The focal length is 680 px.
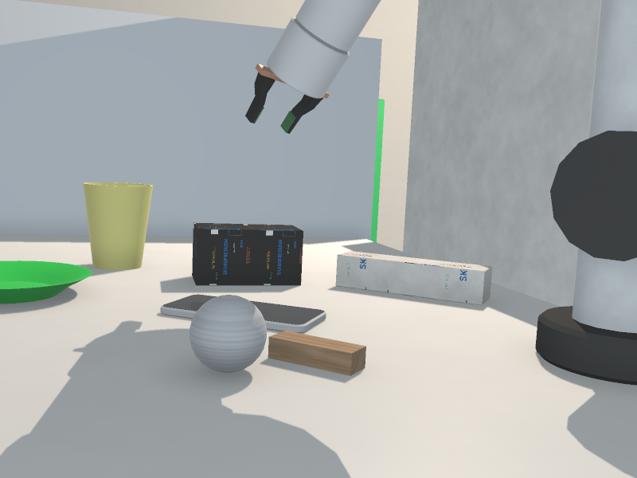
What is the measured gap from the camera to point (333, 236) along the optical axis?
1387mm

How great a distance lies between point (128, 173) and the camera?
4.109 ft

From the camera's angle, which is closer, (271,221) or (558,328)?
(558,328)

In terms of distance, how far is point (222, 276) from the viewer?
0.831 metres

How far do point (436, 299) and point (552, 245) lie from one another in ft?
0.849

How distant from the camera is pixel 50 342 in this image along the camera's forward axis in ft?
1.825

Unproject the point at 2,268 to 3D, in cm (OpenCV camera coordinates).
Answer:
(-36.7, 3.5, 79.2)

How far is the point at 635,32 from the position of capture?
51.9 cm

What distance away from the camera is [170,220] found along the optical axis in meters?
1.286

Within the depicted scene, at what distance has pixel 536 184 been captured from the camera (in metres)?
1.011

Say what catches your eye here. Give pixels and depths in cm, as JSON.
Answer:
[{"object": "ball", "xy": [228, 334], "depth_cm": 47.5}, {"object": "block", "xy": [317, 352], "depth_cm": 52.1}, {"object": "cup", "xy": [117, 223], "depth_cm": 88.8}, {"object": "box", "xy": [247, 255], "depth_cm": 83.5}]

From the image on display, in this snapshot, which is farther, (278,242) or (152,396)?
(278,242)

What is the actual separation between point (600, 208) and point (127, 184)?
65.7 centimetres

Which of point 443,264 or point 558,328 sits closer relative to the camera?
point 558,328

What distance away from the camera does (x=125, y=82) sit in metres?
1.231

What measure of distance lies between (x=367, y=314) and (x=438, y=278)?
0.437ft

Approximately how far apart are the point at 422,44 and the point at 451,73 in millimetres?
150

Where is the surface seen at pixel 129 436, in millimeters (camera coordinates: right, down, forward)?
(-106, 111, 382)
